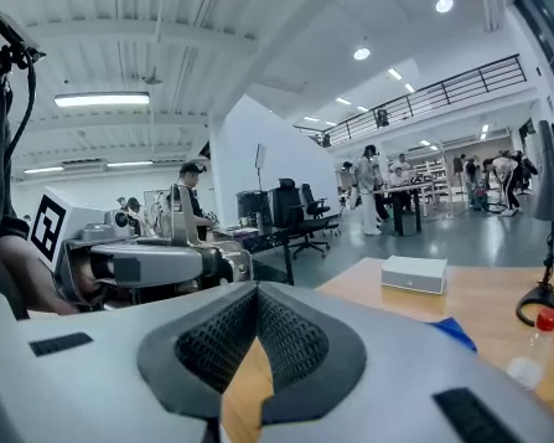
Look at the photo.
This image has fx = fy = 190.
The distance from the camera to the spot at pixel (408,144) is 4.521 m.
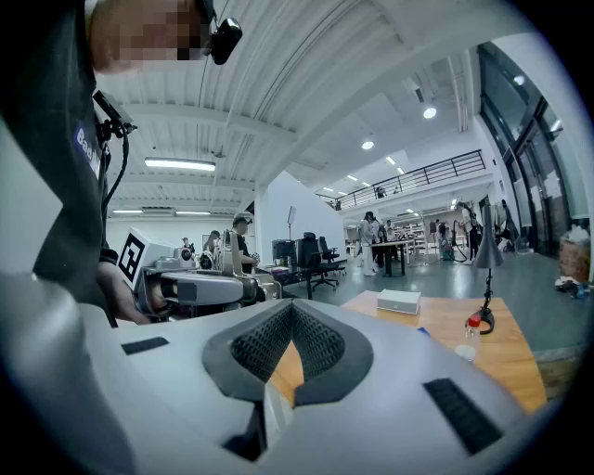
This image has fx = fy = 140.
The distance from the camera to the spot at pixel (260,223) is 3.194 m.
